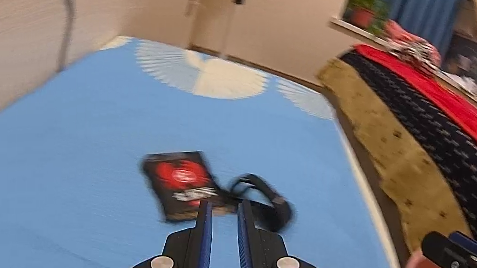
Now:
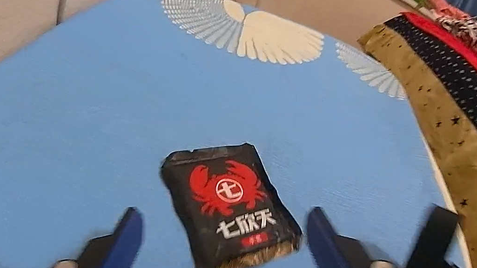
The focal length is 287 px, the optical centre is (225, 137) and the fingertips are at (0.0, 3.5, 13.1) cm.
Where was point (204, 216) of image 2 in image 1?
[166, 189]
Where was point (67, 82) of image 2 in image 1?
[73, 114]
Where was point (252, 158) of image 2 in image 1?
[201, 159]
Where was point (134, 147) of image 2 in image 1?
[118, 154]
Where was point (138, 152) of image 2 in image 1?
[121, 157]
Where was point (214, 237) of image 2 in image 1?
[173, 200]
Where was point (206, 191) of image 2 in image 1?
[168, 176]
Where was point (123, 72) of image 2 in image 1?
[111, 108]
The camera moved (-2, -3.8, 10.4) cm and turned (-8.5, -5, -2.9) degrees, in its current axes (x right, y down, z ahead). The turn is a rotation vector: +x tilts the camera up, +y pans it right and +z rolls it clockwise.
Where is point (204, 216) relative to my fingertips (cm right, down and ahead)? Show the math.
Same point in image 1: (166, 189)
Lens distortion: small
With the camera's turn undone = (166, 189) rotated by (8.5, 5, 2.9) degrees = (191, 143)
Shift in y = 143 - 216 = -73 px
Pixels from centre = 143 - 137 = 6 px
Depth = (focal length * move down - pixels from centre * move ahead) / shift = (287 * (-3.8) - 6 * 10.4) / (-73) = (-1090.6 - 62.4) / (-73) = -1153 / (-73) = 15.8 cm
Right of the camera ≈ -1.2 cm
Down from the camera ≈ 4.5 cm
Offset = (right, down, depth) - fingertips = (-1.2, 4.5, 15.8) - (0.0, 3.5, 13.1) = (-1.2, 1.0, 2.7) cm
Between the fingers? no
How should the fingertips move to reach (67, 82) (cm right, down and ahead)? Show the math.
Same point in image 1: (73, 114)
Lens distortion: too large to triangulate
Depth ≈ 21.1 cm
Right of the camera ≈ -13.2 cm
Down from the camera ≈ -4.6 cm
Offset = (right, down, depth) - fingertips = (-13.2, -4.6, 21.1) - (0.0, 3.5, 13.1) = (-13.2, -8.1, 8.0) cm
Between the fingers? no
